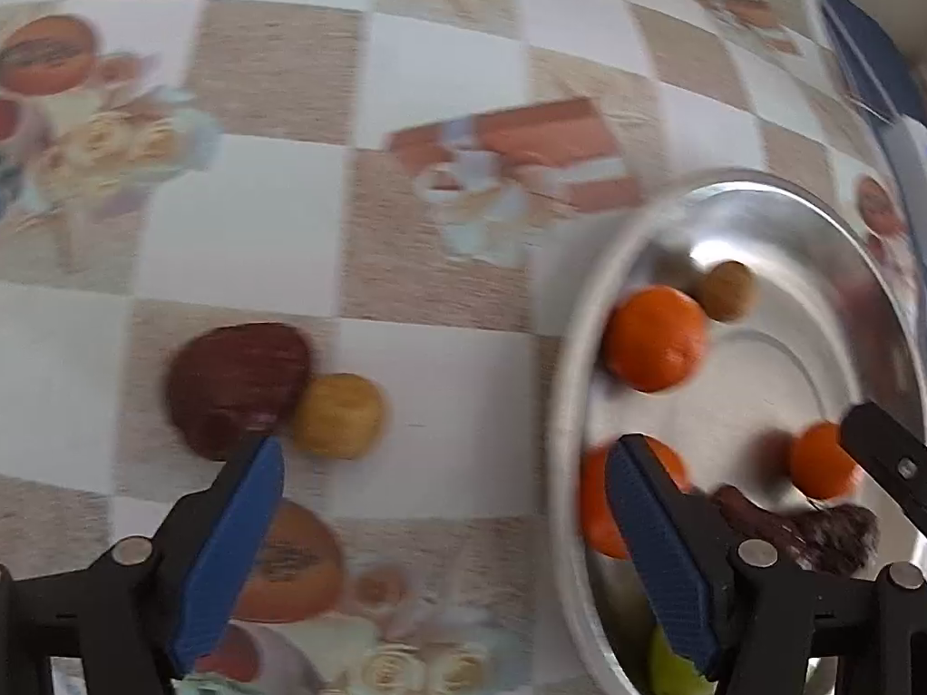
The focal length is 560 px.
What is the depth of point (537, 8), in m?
0.227
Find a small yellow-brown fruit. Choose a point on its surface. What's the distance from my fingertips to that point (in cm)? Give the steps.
Where the fingertips would meet: at (437, 435), depth ≈ 13.1 cm
Small yellow-brown fruit: at (340, 411), depth ≈ 14.1 cm
Forward = object depth - fingertip depth = 14.1 - 13.1 = 1.0 cm
Right of the fingertips ≈ -2.5 cm
Down from the fingertips ≈ -0.3 cm
Total distance = √(forward² + right² + down²) = √(1.0² + (-2.5)² + (-0.3)²) = 2.7 cm
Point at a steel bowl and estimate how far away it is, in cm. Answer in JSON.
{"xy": [824, 337], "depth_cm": 22.5}
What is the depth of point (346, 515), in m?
0.152
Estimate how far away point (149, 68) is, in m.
0.173
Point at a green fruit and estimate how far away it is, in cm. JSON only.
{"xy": [678, 681], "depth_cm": 13.0}
